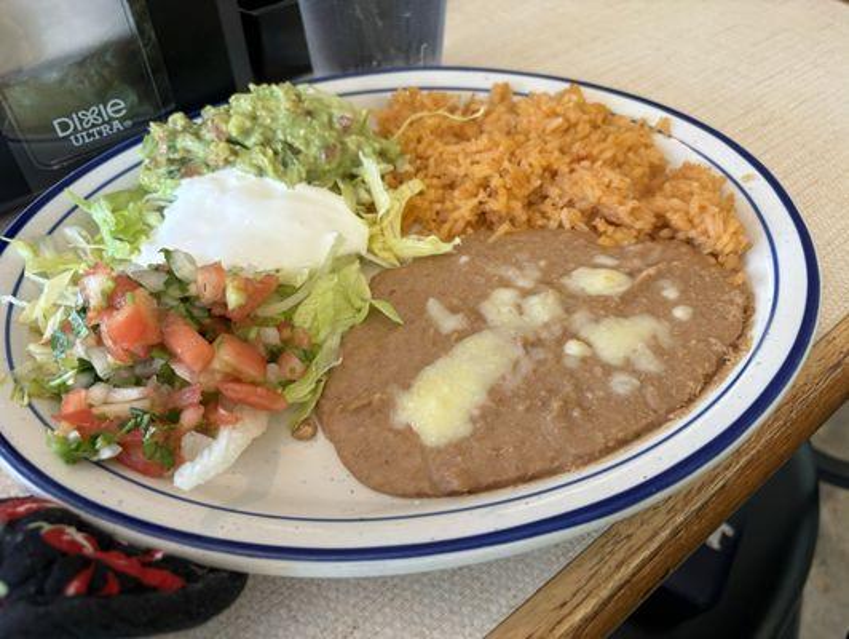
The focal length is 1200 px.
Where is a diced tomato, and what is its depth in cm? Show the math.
Location: (252, 395)
Edge pixels: (219, 387), (288, 404)
Size in pixels = √((288 - 219)² + (404 - 387)²) = 71 px
Real size ≈ 2.1 cm
Distance from the camera = focal length × real size / size in pixels = 1200 × 2.1 / 71 = 35.5 cm
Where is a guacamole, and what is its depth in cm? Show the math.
Location: (267, 141)
Edge pixels: (142, 147), (391, 141)
Size in pixels = √((391 - 142)² + (147 - 141)²) = 249 px
Real size ≈ 8.8 cm
Distance from the camera = focal length × real size / size in pixels = 1200 × 8.8 / 249 = 42.4 cm
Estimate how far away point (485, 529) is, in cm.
31.4
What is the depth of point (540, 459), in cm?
34.2
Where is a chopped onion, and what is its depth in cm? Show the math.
Location: (122, 408)
Edge pixels: (96, 412), (149, 403)
Size in pixels = √((149 - 96)² + (412 - 403)²) = 54 px
Real size ≈ 1.5 cm
Distance from the camera = focal length × real size / size in pixels = 1200 × 1.5 / 54 = 33.3 cm
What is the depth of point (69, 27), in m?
0.429
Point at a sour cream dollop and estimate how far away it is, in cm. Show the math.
Location: (254, 224)
Edge pixels: (160, 224), (367, 227)
Size in pixels = √((367 - 160)² + (227 - 224)²) = 207 px
Real size ≈ 7.1 cm
Distance from the camera = focal length × real size / size in pixels = 1200 × 7.1 / 207 = 41.2 cm
